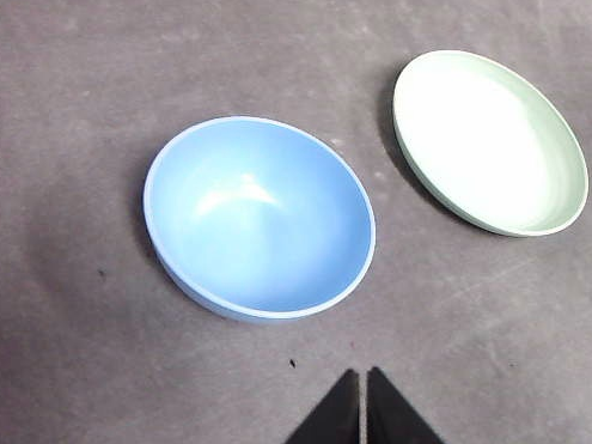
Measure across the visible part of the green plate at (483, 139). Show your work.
True size ≈ 19.8 cm
Opposite edges: (404, 70), (573, 220)
Apparent size = sqrt((573 - 404)^2 + (220 - 70)^2) = 226 px
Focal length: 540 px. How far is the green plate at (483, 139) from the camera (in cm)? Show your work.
Distance = focal length * true size / apparent size = 540 * 19.8 / 226 = 47.3 cm
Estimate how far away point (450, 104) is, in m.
0.52
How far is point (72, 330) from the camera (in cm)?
29.8
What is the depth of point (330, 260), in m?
0.36
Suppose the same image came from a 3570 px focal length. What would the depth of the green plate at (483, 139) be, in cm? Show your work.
Distance = focal length * true size / apparent size = 3570 * 19.8 / 226 = 312.8 cm
